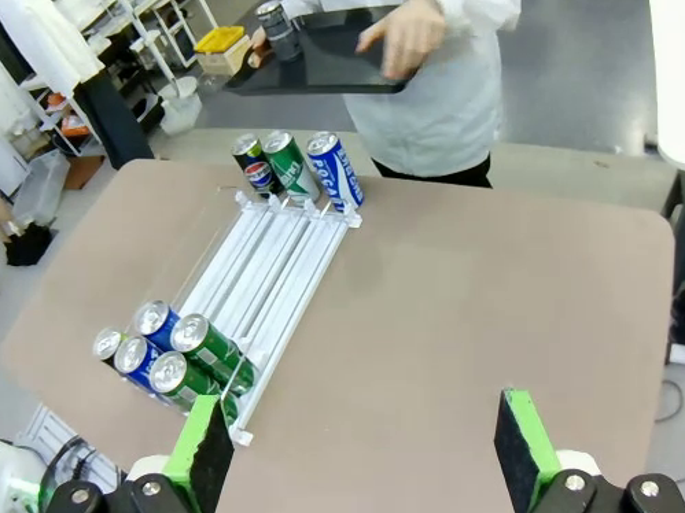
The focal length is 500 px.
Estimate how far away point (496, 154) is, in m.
2.084
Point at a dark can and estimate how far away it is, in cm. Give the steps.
Pixel: (246, 150)
Edge pixels: (240, 136), (269, 194)
Apparent size = √((269 - 240)² + (194 - 136)²) = 65 px
Actual size ≈ 11.0 cm
Depth = focal length · actual size / apparent size = 500 · 11.0 / 65 = 84.6 cm
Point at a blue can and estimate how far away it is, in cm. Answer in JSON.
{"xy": [155, 318], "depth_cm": 57.3}
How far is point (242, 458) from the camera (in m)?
0.582
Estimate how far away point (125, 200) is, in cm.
102.4
